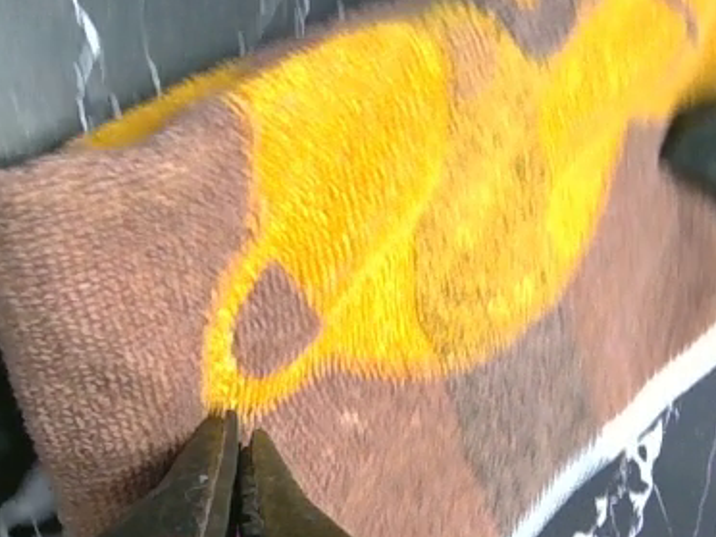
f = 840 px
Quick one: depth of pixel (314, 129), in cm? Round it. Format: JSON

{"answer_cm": 15}

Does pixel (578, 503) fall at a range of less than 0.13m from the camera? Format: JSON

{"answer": false}

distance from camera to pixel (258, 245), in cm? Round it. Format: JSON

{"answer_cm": 14}

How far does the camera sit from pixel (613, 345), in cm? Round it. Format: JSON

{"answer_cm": 24}

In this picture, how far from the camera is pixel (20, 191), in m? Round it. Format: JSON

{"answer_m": 0.11}

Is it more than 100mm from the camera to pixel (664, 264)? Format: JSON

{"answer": true}

